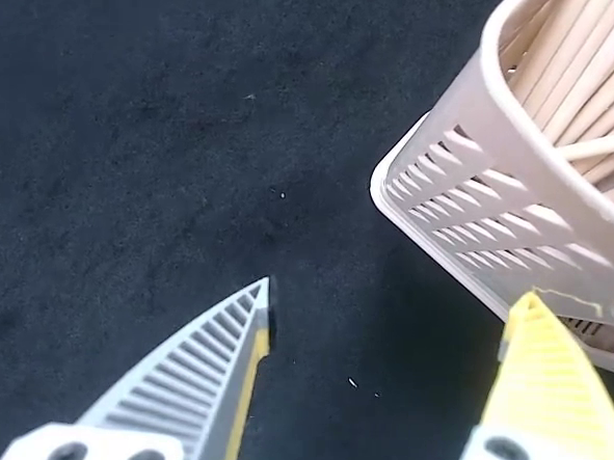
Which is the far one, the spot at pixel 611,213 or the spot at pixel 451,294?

The spot at pixel 451,294, I'd say.

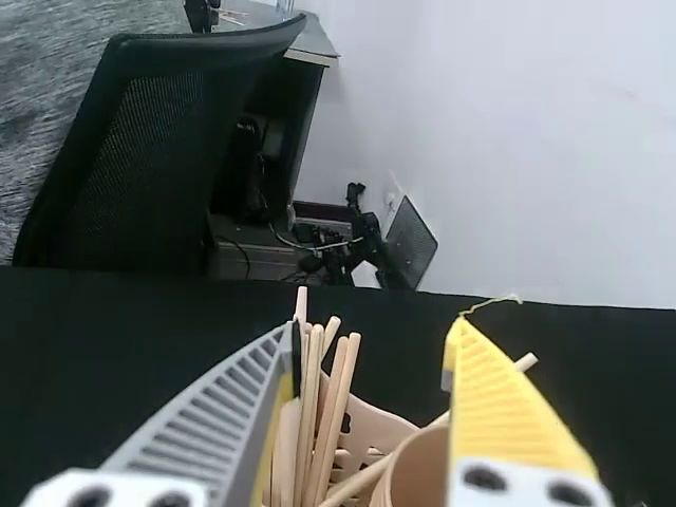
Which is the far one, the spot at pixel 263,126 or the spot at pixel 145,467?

The spot at pixel 263,126, I'd say.

